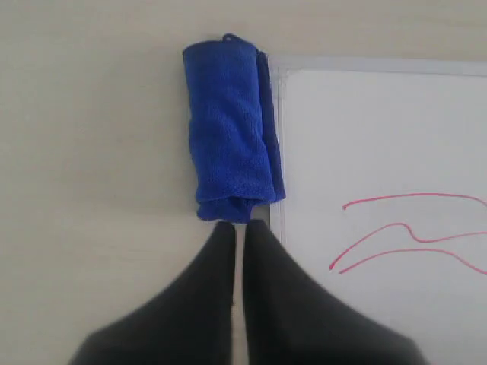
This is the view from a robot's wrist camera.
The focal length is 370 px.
> The blue cloth at 229,128 stays put; if you carried the whiteboard at 380,137 there, would you move it right or left across the image?
left
> Considering only width, is the blue cloth at 229,128 narrow enough to pass between fingers opened to 20 cm? (yes/no)
Yes
